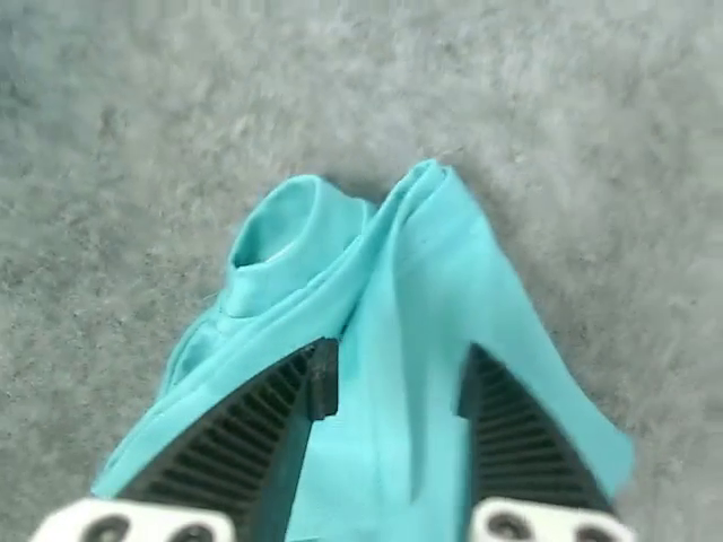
Prompt: does the camera sit more than 0.2 m from the point at [200, 526]
Response: no

Prompt: How far back from the lens is the point at [77, 434] (m)? Use a full sentence.
Response: The distance between the lens and the point at [77, 434] is 0.202 m.

Prompt: Quick one: depth of the point at [440, 143] (m)? Use a full sentence.
Response: From the lens, the point at [440, 143] is about 0.184 m away.

Prompt: how far is the point at [77, 434] from the point at [295, 103] in real life
In m, please. Use a full sentence.
Response: Taking depth into account, the point at [295, 103] and the point at [77, 434] are 0.154 m apart.

